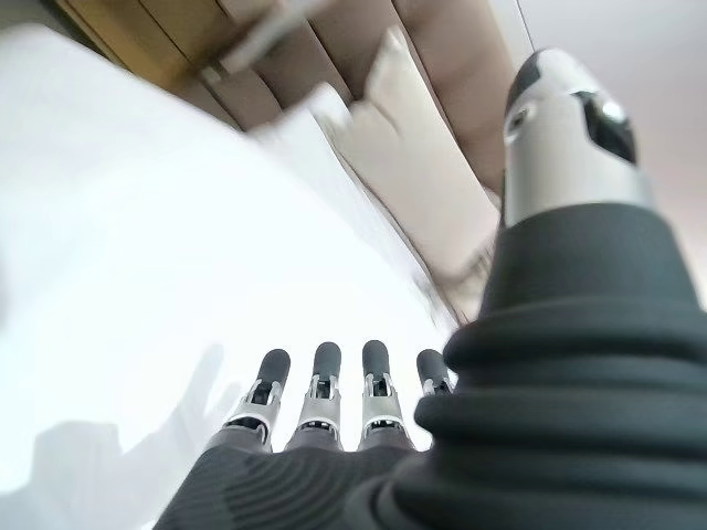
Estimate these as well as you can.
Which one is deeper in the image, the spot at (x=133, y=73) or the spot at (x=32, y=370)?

That's the spot at (x=133, y=73).

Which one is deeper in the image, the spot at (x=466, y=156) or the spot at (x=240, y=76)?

That's the spot at (x=466, y=156).

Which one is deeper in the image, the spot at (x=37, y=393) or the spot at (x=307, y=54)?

That's the spot at (x=307, y=54).

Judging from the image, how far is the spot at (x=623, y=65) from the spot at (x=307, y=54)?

My estimate is 82 centimeters.

